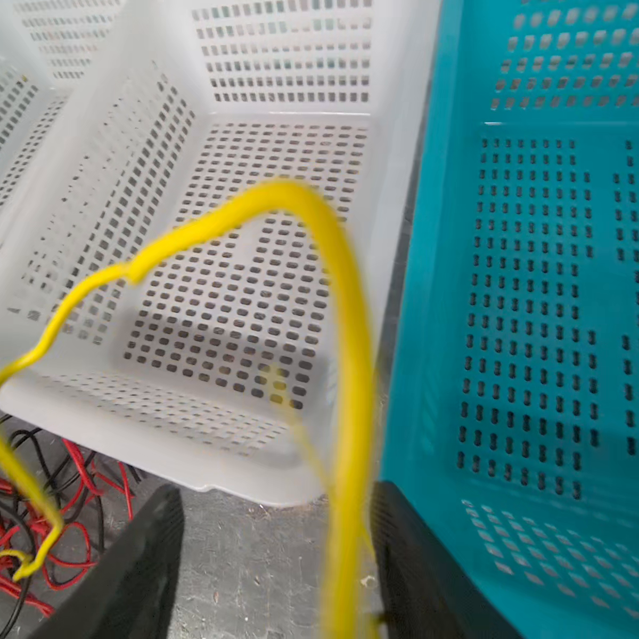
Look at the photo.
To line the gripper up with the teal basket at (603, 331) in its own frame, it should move 21.8cm right and 3.2cm down.
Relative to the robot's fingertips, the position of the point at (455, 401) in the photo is higher.
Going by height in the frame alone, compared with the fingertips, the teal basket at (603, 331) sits higher.
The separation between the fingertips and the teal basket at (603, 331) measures 26.6cm.
